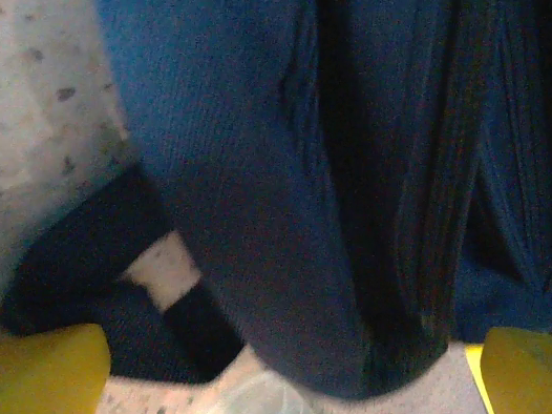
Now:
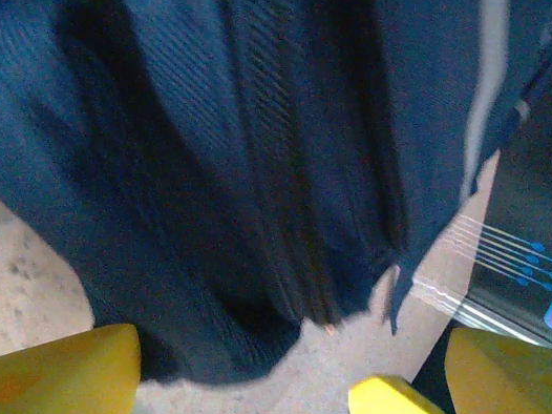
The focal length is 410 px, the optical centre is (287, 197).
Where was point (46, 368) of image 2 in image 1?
on the gripper
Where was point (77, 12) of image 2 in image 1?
moved
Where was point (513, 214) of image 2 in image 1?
out of view
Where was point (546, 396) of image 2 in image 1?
on the gripper
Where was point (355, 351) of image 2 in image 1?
hidden
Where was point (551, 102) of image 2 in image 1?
out of view
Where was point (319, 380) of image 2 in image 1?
[467, 372]
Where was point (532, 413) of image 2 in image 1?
on the gripper
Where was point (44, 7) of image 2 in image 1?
out of view
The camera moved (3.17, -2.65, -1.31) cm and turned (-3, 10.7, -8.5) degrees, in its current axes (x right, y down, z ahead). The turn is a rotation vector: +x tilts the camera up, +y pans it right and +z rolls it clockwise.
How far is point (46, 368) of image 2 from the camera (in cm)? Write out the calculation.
In image 1: it moves with the camera, so can't triangulate
Depth ≈ 7.0 cm
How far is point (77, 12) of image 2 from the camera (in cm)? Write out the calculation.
In image 1: it moved, so can't triangulate
Depth ≈ 7.6 cm
